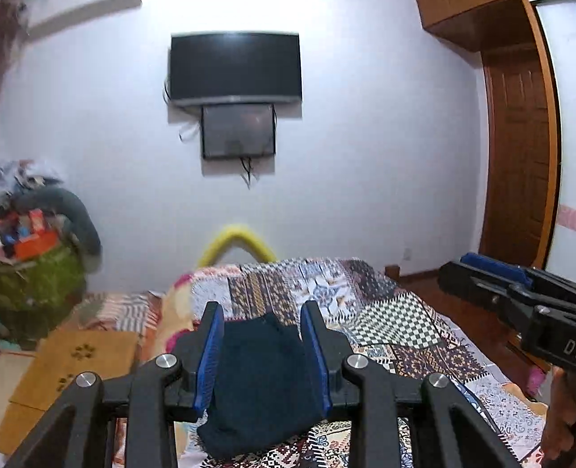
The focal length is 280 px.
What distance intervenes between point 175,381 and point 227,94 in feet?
4.879

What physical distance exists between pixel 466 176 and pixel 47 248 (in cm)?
296.6

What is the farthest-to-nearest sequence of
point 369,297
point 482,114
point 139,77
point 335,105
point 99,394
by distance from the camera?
1. point 482,114
2. point 335,105
3. point 139,77
4. point 369,297
5. point 99,394

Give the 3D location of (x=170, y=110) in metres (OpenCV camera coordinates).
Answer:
(-0.640, -0.696, 1.315)

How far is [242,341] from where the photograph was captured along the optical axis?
556 mm

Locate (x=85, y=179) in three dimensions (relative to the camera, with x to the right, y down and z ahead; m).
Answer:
(-1.181, -0.337, 1.274)

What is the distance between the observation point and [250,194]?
1.566 meters

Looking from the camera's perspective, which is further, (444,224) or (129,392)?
(444,224)

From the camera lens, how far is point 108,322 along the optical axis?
0.763 metres

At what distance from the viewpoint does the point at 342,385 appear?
7.3 cm

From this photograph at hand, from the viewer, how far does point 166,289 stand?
1594 millimetres

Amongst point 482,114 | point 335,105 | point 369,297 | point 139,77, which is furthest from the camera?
point 482,114

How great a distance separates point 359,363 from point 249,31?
165.0 cm

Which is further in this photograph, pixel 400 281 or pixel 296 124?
pixel 400 281

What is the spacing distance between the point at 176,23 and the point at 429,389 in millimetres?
1813

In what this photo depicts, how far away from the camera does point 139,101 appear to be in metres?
1.250

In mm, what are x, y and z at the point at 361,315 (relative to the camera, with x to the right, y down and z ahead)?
(210, 226, 732)

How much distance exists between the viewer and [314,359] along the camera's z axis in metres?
0.087

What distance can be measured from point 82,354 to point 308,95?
163.7 cm

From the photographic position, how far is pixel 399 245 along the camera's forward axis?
1.951m

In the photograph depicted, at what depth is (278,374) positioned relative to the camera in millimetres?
473

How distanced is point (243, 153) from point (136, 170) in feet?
2.036

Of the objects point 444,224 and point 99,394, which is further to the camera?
point 444,224
